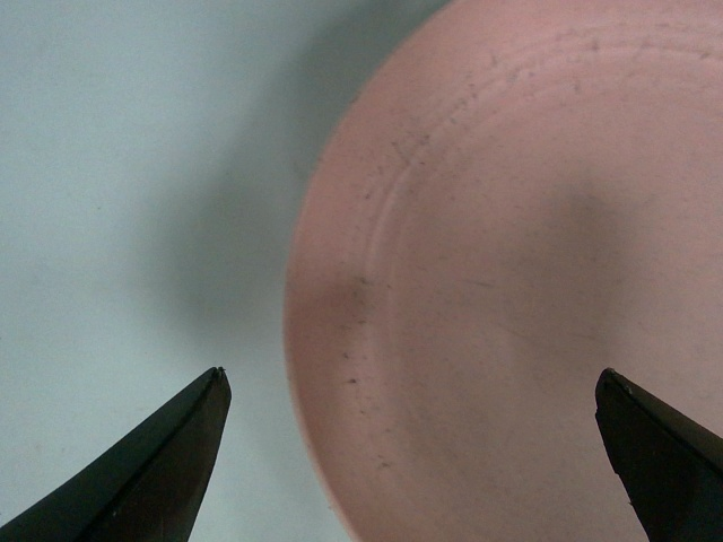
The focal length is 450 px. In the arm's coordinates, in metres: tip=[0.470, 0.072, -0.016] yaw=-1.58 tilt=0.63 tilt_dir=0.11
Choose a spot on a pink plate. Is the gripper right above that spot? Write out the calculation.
Pink plate: pixel (508, 283)
Going straight down, the gripper lands at: (397, 355)
Offset right in the image ~ 0.039 m
Offset up in the image ~ 0.025 m
Image right, in the arm's axes = (cos(yaw), sin(yaw)) = (cos(-1.58), sin(-1.58)) = (-0.009, -1.000)
Image up, in the arm's axes = (-sin(yaw), cos(yaw)) = (1.000, -0.009)
Move = offset right * image right + offset up * image up = 0.039 * (-0.009, -1.000) + 0.025 * (1.000, -0.009) = (0.025, -0.039) m
Target = tip + move = (0.470, 0.072) + (0.025, -0.039) = (0.495, 0.033) m
Distance to move = sqrt(0.025**2 + (-0.039)**2) = 0.046 m
Lined up (within 0.02 m)? 0.046 >= 0.02, so no
